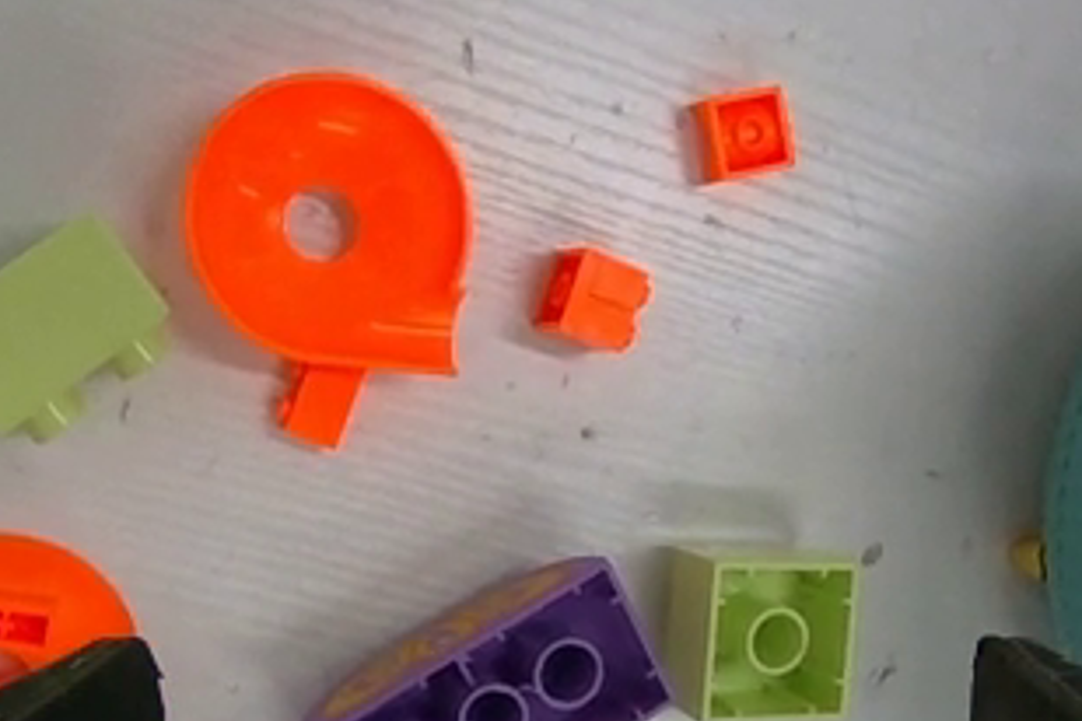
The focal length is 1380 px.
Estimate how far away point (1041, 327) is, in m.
0.302
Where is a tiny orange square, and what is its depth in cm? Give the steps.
Location: (744, 131)
Edge pixels: (687, 143), (794, 126)
Span in the image = √((794 − 687)² + (143 − 126)²) = 108 px
Actual span ≈ 2.1 cm
Distance from the camera = focal length × actual span ÷ span in the image = 1380 × 2.1 ÷ 108 = 26.8 cm
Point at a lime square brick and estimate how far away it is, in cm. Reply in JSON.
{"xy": [761, 631], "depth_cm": 27.2}
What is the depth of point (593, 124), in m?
0.259
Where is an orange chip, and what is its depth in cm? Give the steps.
Location: (593, 295)
Edge pixels: (542, 282), (639, 315)
Span in the image = √((639 − 542)² + (315 − 282)²) = 102 px
Actual span ≈ 1.9 cm
Distance from the camera = focal length × actual span ÷ span in the image = 1380 × 1.9 ÷ 102 = 25.7 cm
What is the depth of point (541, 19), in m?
0.252
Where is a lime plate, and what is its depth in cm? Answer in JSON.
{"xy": [40, 327], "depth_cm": 20.0}
